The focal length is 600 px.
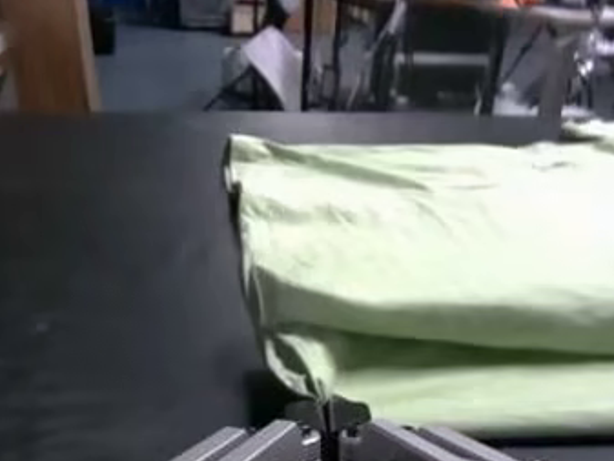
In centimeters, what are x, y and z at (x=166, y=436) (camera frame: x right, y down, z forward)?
(-5.1, 7.5, 21.2)

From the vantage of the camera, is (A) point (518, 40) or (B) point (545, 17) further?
(A) point (518, 40)

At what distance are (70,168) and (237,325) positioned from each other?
230 mm

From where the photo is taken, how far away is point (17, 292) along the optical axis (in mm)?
290

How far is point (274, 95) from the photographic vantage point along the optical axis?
3.55 m

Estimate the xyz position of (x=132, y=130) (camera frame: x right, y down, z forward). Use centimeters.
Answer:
(-15.0, -8.5, 51.8)

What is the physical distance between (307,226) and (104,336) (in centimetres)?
12.9

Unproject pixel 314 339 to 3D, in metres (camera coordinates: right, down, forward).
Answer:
(0.003, 0.047, 0.257)

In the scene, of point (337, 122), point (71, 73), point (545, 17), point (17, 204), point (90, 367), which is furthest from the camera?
point (545, 17)

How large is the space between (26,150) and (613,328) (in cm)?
42.0

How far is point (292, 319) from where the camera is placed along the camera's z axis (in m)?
0.25

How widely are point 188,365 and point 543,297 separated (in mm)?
155

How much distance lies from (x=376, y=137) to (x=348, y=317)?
11.96 inches

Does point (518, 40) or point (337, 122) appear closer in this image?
point (337, 122)

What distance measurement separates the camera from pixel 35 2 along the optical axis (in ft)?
3.36

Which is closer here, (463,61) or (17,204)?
(17,204)

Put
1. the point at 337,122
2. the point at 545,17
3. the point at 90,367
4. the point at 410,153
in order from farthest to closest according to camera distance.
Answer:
the point at 545,17 → the point at 337,122 → the point at 410,153 → the point at 90,367

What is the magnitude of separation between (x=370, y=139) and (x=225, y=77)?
3.68m

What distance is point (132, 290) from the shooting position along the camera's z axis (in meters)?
0.30

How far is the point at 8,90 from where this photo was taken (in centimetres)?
105.1

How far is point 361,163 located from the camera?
16.95 inches

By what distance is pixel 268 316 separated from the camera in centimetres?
24.8

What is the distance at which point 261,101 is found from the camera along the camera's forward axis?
3596mm
